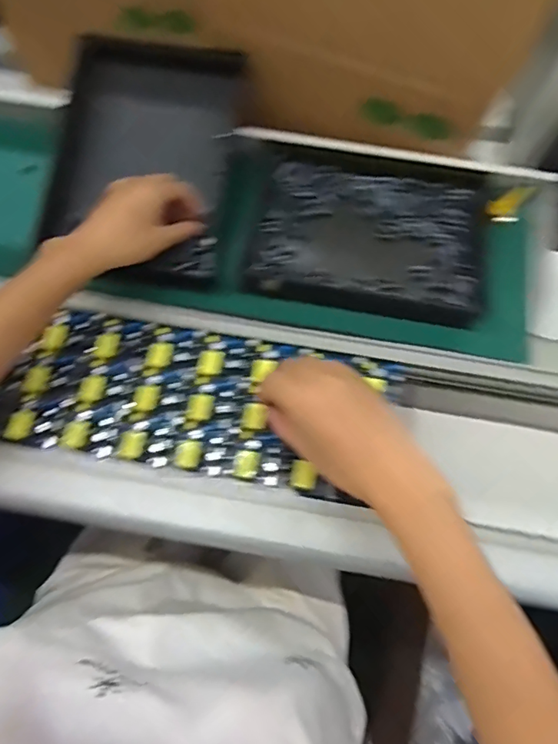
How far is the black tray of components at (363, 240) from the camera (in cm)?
48.2
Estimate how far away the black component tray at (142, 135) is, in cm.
46.9
